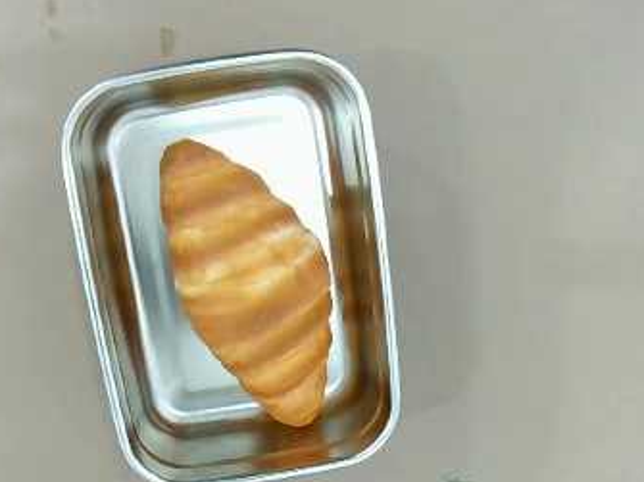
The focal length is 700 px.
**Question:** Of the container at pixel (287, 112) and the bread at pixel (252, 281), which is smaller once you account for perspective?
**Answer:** bread

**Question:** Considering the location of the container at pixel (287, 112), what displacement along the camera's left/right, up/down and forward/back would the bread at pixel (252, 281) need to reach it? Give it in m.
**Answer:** right: 0.018, up: 0.081, forward: 0.024

